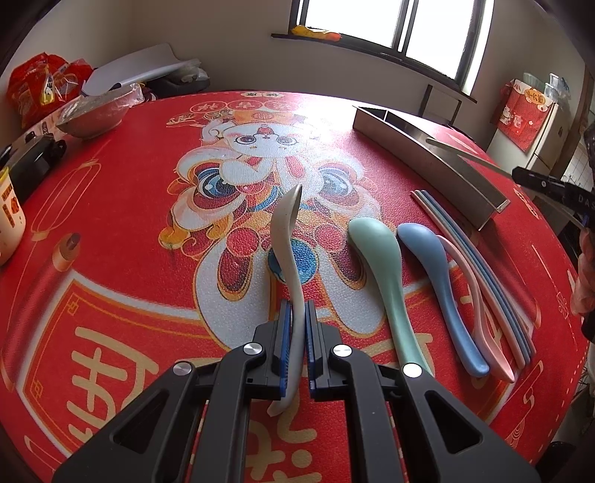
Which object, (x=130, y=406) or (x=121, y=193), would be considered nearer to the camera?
(x=130, y=406)

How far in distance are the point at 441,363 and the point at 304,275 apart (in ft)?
0.379

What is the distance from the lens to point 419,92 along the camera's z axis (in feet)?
3.613

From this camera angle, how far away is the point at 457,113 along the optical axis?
3.957ft

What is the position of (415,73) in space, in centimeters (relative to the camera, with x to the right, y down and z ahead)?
(76.7, -111.2, 99.2)

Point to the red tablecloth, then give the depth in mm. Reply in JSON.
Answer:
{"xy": [327, 111], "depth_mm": 402}

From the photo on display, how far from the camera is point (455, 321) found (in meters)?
0.131

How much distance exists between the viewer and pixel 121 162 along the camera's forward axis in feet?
0.718

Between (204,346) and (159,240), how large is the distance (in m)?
0.091

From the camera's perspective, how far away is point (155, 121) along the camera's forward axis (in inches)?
12.26

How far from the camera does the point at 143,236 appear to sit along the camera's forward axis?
5.99 inches

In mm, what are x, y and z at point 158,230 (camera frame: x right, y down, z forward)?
(-109, -14, 159)

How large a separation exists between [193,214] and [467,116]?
6.758 feet

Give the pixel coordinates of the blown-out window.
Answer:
(391, 29)

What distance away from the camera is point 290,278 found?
0.407ft

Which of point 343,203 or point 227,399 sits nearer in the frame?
point 227,399

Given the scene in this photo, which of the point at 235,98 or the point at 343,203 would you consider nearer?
the point at 343,203

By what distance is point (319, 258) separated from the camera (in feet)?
0.532

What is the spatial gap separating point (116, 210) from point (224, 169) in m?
0.118
